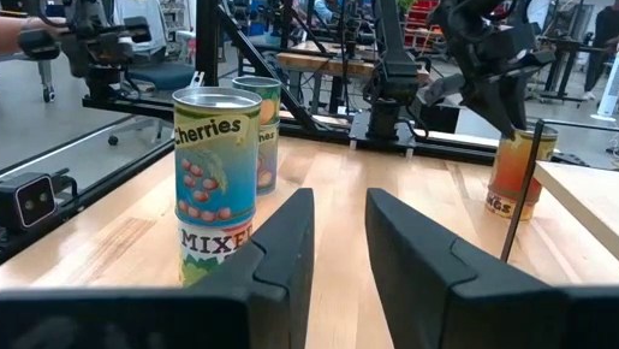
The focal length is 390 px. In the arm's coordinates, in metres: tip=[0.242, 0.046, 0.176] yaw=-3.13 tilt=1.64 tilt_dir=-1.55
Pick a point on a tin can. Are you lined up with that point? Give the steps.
Tin can: pixel (265, 84)
Going straight down, the gripper lands: below the picture
Error right in the picture ≈ -0.069 m
Error up in the picture ≈ 0.426 m
Picture right, in the arm's axes = (cos(yaw), sin(yaw)) = (cos(-3.13), sin(-3.13)) = (-1.000, -0.012)
Picture up, in the arm's axes = (-sin(yaw), cos(yaw)) = (0.012, -1.000)
Move = error right · picture right + error up · picture up = -0.069 · (-1.000, -0.012) + 0.426 · (0.012, -1.000) = (0.074, -0.425) m
Target = tip + move = (0.242, 0.046) + (0.074, -0.425) = (0.316, -0.379) m
Distance to move = √(0.074² + (-0.425)²) = 0.431 m
Lined up (within 0.02 m)? 0.431 ≥ 0.02, so no
